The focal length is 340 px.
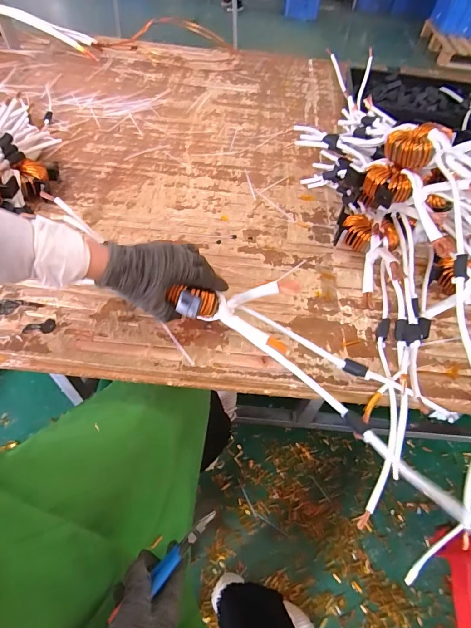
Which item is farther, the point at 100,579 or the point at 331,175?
the point at 331,175

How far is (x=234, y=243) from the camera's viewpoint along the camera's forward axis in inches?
23.61

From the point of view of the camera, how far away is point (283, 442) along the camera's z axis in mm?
1101

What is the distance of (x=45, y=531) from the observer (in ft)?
1.285

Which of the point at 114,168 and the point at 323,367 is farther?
the point at 114,168

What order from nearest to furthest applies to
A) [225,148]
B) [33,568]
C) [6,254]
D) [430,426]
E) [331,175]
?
1. [6,254]
2. [33,568]
3. [331,175]
4. [225,148]
5. [430,426]

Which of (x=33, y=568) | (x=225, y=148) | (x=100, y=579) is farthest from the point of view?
(x=225, y=148)

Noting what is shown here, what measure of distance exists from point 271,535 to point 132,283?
88.0 cm

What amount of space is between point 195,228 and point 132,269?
0.848 ft

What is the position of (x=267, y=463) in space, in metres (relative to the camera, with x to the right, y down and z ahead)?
(0.101, 0.466, 1.066)

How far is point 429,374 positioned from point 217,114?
788 mm

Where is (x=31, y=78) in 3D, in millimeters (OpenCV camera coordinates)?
(-563, -652, 944)

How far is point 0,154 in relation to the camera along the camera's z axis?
579mm

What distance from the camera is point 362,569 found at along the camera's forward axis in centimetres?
91.6

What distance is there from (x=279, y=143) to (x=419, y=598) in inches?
47.47

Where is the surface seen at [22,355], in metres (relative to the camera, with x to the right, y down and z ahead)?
(-0.277, 0.053, 0.444)

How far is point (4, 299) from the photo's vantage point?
19.29 inches

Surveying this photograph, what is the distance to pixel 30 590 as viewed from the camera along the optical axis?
13.61 inches

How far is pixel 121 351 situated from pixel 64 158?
491 mm

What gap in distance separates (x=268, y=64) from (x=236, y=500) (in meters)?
1.351

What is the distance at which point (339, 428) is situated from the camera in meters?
1.001

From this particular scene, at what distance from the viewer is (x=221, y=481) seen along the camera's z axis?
1.024 meters
